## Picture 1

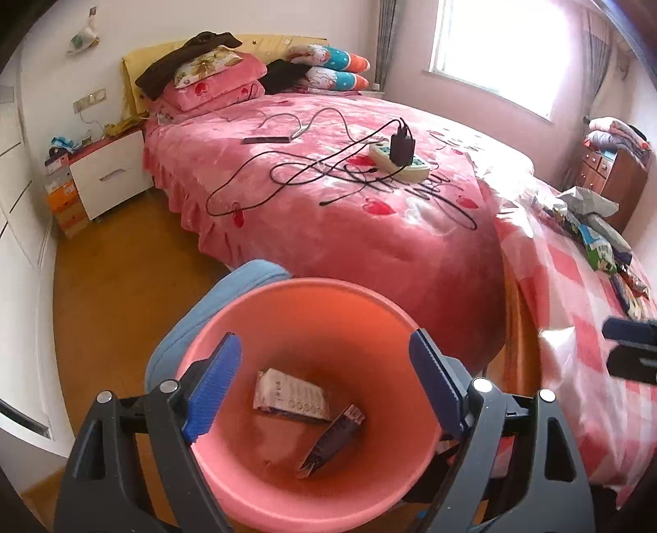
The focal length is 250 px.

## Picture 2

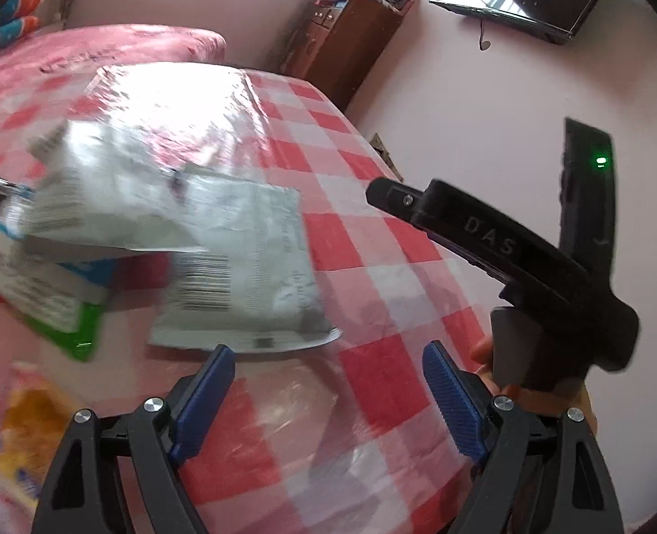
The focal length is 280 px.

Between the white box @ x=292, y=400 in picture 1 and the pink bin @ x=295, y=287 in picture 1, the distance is 16.1 cm.
